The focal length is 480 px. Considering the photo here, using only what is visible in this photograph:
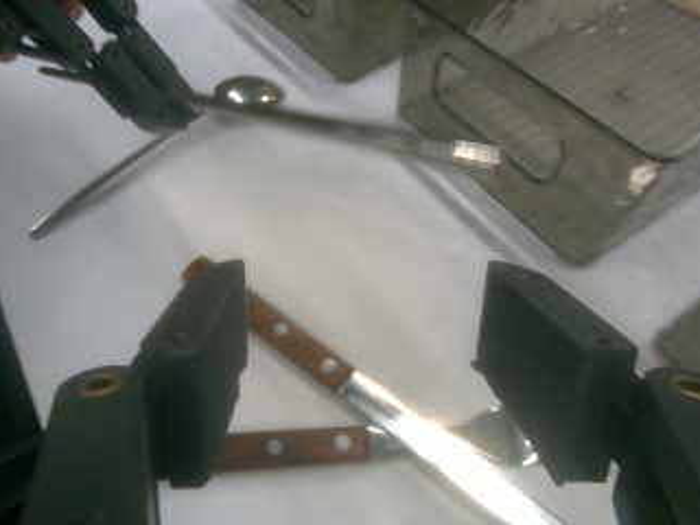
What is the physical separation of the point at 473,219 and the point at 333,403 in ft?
0.411

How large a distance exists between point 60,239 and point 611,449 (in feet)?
0.887

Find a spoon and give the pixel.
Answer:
(248, 92)

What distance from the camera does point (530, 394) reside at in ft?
0.276

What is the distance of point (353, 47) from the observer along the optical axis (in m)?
0.304

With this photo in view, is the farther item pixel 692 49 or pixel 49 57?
pixel 692 49

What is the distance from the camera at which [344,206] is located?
10.47 inches

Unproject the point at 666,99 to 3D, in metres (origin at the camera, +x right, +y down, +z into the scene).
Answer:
(0.201, -0.104, 0.314)

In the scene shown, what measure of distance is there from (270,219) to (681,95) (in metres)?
0.275

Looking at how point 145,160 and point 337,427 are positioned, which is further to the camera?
point 145,160

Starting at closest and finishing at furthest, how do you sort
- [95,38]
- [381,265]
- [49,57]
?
[49,57] → [381,265] → [95,38]

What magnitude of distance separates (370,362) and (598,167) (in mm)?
125

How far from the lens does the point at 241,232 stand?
0.256 metres

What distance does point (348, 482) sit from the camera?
0.188 m

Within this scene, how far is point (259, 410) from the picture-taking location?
20.3cm

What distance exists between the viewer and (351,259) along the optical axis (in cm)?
24.7

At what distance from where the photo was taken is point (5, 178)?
10.87 inches

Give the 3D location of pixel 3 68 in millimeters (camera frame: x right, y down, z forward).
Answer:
(-256, -143, 333)
